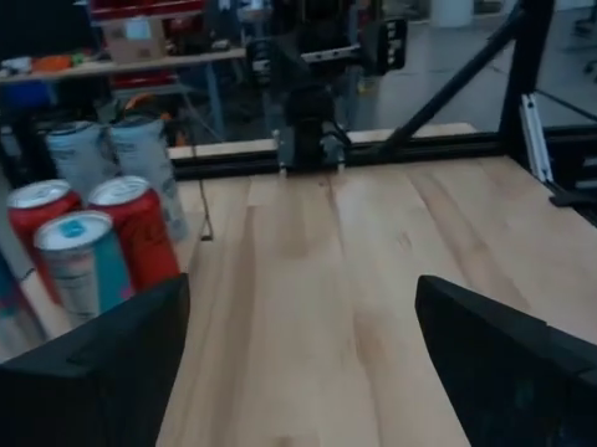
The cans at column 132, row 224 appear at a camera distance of 14.0 in.
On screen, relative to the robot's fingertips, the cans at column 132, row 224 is higher.
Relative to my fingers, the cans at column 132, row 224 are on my left.
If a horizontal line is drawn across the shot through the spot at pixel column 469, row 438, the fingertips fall above it.
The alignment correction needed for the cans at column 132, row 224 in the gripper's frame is 5.5 in to the left and 2.5 in down.
